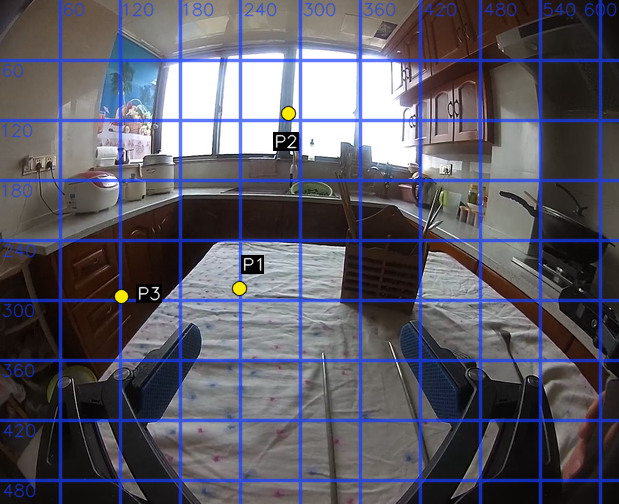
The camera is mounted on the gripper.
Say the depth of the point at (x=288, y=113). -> roughly 2.02 meters
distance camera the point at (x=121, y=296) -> roughly 0.91 meters
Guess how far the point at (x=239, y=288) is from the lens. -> roughly 0.47 meters
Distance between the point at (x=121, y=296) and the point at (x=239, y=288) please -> roughly 0.89 meters
